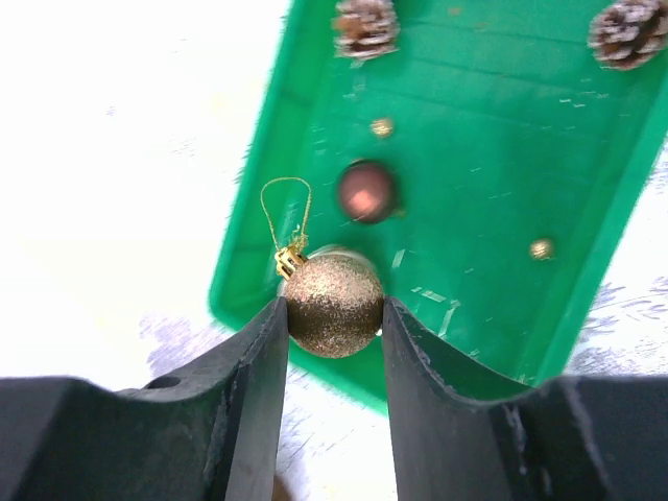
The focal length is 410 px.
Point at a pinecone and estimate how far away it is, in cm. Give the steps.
Pixel: (367, 25)
Edge pixels: (337, 30), (399, 30)
Apparent span = 399 - 337 = 62 px
Actual span ≈ 4.5 cm
Distance = focal length × actual span / apparent span = 410 × 4.5 / 62 = 29.8 cm
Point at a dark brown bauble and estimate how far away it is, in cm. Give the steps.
Pixel: (367, 188)
Edge pixels: (367, 160), (367, 222)
Apparent span = 222 - 160 = 62 px
Actual span ≈ 4.4 cm
Distance = focal length × actual span / apparent span = 410 × 4.4 / 62 = 29.1 cm
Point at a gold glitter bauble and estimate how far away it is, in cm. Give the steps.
Pixel: (332, 292)
Edge pixels: (332, 254), (332, 357)
Apparent span = 357 - 254 = 103 px
Actual span ≈ 3.8 cm
Distance = focal length × actual span / apparent span = 410 × 3.8 / 103 = 15.1 cm
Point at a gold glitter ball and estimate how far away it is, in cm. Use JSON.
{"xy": [541, 249], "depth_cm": 27.0}
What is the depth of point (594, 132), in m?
0.262
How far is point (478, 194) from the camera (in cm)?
29.3
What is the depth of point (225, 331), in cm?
39.6
